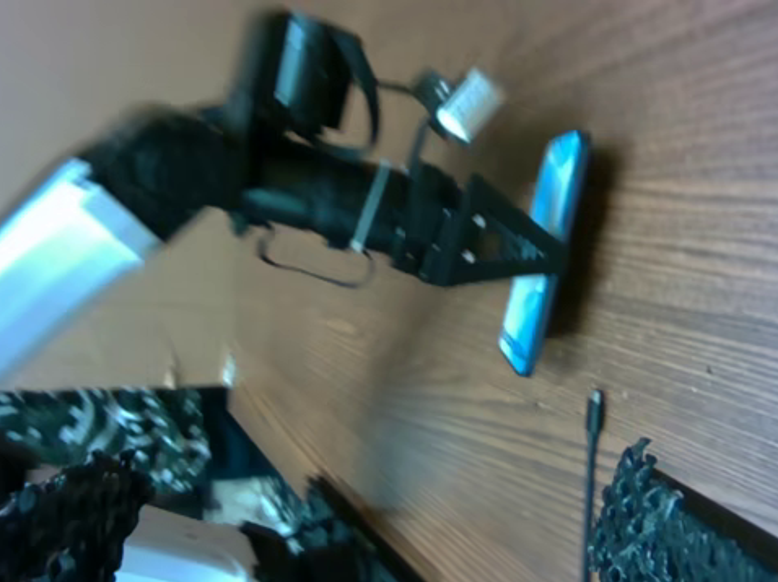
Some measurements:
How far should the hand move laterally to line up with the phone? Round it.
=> 12 cm to the right
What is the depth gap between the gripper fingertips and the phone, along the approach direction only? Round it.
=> approximately 27 cm
